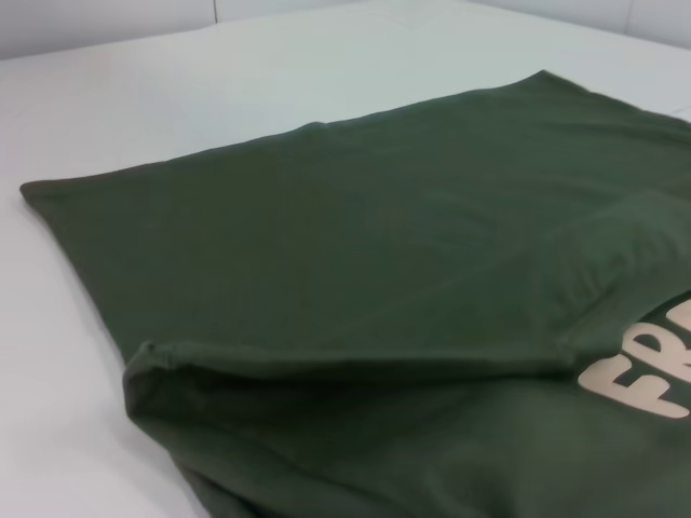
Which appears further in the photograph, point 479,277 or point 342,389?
point 479,277

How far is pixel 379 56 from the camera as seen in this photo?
0.765 metres

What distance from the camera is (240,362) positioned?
29.8 centimetres

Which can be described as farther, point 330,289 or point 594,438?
point 330,289

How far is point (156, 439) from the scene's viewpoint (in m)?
0.267

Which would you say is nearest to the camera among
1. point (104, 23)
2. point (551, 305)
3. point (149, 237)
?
point (551, 305)

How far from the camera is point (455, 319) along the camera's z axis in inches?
13.22

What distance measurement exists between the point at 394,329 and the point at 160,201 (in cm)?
20.9

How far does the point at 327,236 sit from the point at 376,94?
0.287m

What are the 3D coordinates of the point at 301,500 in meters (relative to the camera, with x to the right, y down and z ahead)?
(-0.013, 0.086, 0.239)

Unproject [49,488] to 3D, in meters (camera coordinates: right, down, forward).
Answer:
(-0.110, 0.085, 0.252)

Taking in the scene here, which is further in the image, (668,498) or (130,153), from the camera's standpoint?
(130,153)

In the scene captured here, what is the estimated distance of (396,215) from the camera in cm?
43.4

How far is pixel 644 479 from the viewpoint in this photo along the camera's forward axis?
25.2 cm

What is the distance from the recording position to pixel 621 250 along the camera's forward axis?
0.385m

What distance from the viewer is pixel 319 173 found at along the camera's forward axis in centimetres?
49.1

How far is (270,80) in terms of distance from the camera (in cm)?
68.9

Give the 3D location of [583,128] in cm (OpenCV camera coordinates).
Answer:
(21.1, -11.6, 57.1)

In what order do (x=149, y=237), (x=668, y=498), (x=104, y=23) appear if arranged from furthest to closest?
(x=104, y=23) → (x=149, y=237) → (x=668, y=498)

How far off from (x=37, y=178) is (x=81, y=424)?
0.273m

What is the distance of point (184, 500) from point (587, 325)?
8.16 inches

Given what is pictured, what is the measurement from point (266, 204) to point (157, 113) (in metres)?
0.220

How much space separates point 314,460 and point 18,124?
1.548ft
